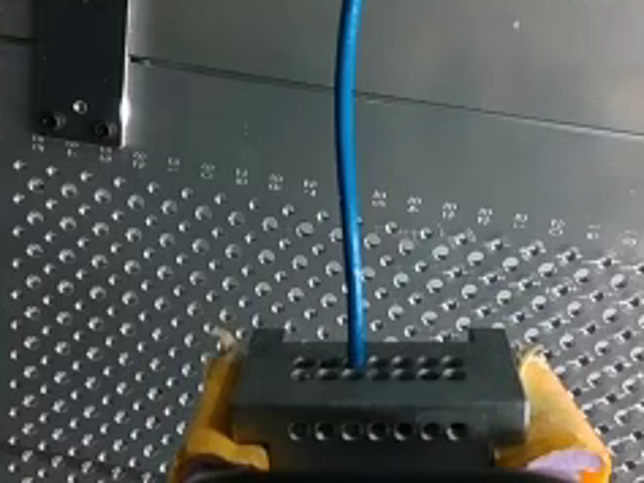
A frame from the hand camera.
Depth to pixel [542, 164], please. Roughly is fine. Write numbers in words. forty-four centimetres
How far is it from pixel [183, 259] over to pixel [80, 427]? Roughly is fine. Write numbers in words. fourteen centimetres
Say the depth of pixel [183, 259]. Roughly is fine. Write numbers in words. forty-nine centimetres
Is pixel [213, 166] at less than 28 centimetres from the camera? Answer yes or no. no
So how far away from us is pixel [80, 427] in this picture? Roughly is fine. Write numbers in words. fifty-three centimetres
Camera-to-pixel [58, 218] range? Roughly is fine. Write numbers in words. forty-nine centimetres
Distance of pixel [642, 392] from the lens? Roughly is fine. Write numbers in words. forty-six centimetres
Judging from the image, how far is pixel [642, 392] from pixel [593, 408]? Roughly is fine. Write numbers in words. three centimetres
